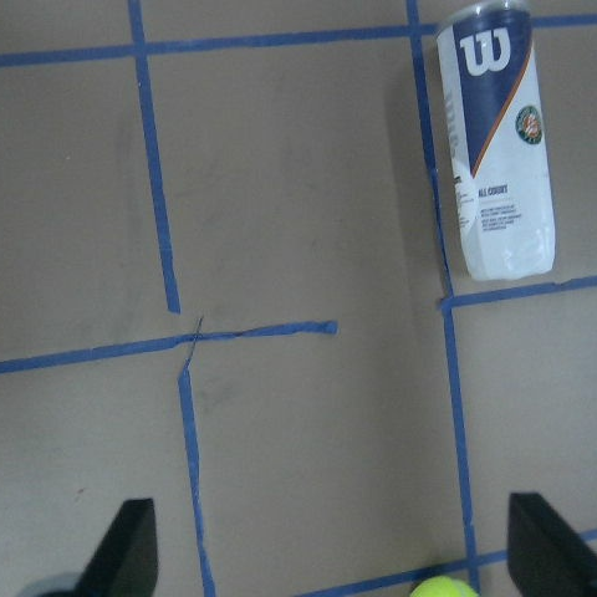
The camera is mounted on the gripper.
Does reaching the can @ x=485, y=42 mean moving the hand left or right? I'm going with right.
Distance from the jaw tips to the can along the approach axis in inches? 12.0 inches from the fingertips.
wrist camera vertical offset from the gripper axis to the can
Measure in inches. Offset is 8.8 inches up.
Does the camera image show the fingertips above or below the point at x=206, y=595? The fingertips appear above the point at x=206, y=595 in the camera image.
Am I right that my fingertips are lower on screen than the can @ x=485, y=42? Yes.
